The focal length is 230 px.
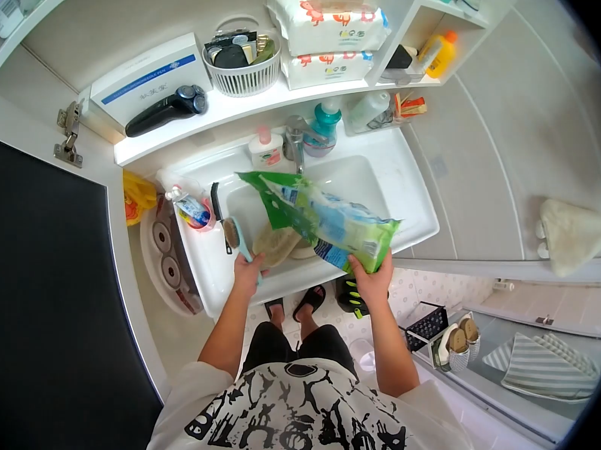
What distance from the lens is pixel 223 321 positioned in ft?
1.571

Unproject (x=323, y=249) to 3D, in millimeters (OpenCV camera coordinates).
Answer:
(54, 57, 557)

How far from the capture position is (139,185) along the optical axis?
60.5cm

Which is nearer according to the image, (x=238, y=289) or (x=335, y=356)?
(x=238, y=289)

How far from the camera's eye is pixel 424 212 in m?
0.722

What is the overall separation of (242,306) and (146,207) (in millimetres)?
467

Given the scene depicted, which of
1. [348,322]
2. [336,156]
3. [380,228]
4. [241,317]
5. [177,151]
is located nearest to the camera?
[380,228]

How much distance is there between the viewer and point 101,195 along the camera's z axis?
0.899ft

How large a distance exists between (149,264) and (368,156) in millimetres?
794

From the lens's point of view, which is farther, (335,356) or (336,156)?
(336,156)

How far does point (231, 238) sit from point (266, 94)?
387 millimetres

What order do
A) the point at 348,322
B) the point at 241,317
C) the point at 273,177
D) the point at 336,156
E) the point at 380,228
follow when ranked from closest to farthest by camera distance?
the point at 380,228 → the point at 273,177 → the point at 241,317 → the point at 336,156 → the point at 348,322

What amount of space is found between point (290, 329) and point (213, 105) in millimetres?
1397

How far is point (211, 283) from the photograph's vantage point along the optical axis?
638mm

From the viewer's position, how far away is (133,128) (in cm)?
30.3

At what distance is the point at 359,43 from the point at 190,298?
0.922m

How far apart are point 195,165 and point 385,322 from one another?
644 mm

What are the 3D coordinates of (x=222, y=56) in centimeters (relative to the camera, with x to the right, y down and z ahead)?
(-11.0, -25.3, 26.8)

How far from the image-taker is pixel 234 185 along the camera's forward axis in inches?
27.89

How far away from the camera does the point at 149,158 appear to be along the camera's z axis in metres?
0.563

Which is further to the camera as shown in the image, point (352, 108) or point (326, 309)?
point (326, 309)

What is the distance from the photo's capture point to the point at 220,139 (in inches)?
23.55

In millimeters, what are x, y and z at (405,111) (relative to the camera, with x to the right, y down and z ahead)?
(357, -370, 650)
